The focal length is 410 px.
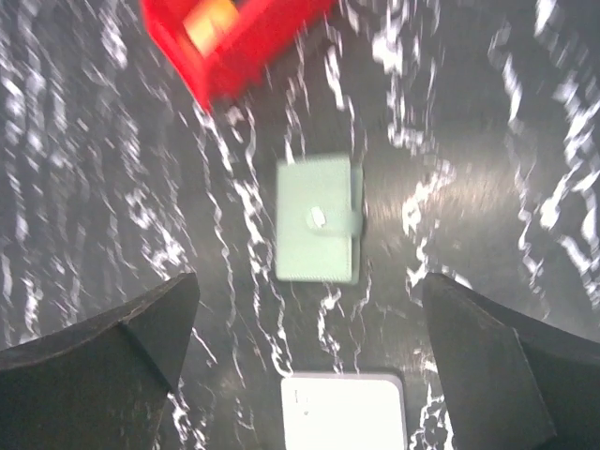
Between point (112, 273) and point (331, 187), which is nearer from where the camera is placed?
point (331, 187)

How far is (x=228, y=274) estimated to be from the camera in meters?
0.412

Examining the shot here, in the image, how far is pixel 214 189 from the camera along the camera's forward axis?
0.423 metres

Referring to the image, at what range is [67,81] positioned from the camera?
1.663ft

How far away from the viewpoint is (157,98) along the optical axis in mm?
455

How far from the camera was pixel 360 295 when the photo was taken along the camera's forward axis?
0.363 m

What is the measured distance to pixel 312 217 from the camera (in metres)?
0.349

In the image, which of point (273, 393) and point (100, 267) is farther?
point (100, 267)

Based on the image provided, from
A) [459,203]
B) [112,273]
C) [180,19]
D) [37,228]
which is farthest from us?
[37,228]

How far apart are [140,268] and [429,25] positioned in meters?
0.379

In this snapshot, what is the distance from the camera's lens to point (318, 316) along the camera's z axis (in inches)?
14.79

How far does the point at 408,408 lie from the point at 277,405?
0.403 feet

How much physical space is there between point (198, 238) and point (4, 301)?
30.3 cm

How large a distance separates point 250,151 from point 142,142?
5.42 inches

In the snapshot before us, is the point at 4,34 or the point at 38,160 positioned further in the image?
the point at 4,34

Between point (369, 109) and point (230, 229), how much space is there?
0.586ft

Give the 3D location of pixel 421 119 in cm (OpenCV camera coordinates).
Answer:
(10.6, -9.2, 35.0)

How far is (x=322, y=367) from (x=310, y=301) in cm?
6.2

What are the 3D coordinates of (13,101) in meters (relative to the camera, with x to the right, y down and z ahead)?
(-0.373, -0.161, 0.540)

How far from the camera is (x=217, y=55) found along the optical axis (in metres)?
0.345

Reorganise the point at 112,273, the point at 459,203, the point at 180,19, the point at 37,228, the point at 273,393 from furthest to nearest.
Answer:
the point at 37,228 → the point at 112,273 → the point at 180,19 → the point at 273,393 → the point at 459,203

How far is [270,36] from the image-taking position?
367 mm

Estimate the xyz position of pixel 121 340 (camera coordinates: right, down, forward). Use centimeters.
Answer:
(-4.4, 2.9, 10.1)
